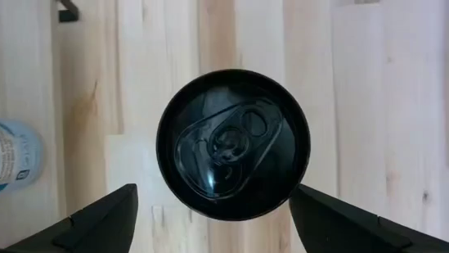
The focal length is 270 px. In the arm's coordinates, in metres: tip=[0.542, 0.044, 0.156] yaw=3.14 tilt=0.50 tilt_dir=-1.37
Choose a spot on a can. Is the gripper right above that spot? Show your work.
Can: at (234, 145)
Spot straight below the gripper: (213, 196)
Offset right in the image ≈ 0.008 m
Offset up in the image ≈ 0.019 m
Image right, in the arm's axes = (cos(yaw), sin(yaw)) = (cos(3.14), sin(3.14)) = (-1.000, 0.002)
Image up, in the arm's axes = (-sin(yaw), cos(yaw)) = (-0.002, -1.000)
Move = offset right × image right + offset up × image up = 0.008 × (-1.000, 0.002) + 0.019 × (-0.002, -1.000) = (-0.008, -0.019) m
New position = tip + move = (0.542, 0.044) + (-0.008, -0.019) = (0.534, 0.025) m
Length of the move = √((-0.008)² + (-0.019)²) = 0.021 m
Lined up (within 0.02 m)? 0.021 ≥ 0.02, so no
